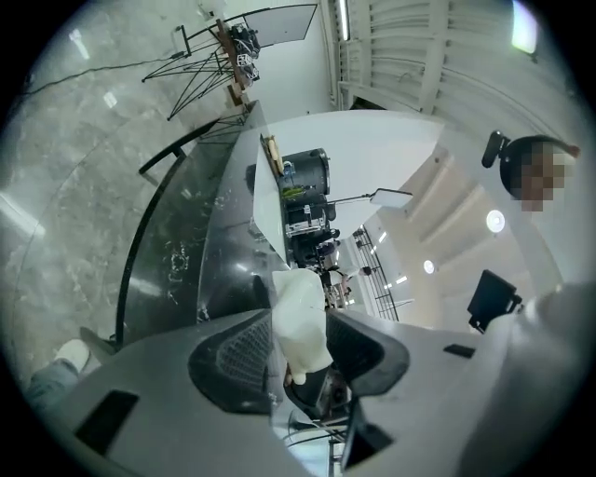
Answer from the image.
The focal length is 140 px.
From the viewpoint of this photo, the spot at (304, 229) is 68.0 centimetres away.
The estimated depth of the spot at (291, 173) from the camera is 88.1 centimetres.
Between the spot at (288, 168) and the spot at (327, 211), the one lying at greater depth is the spot at (327, 211).
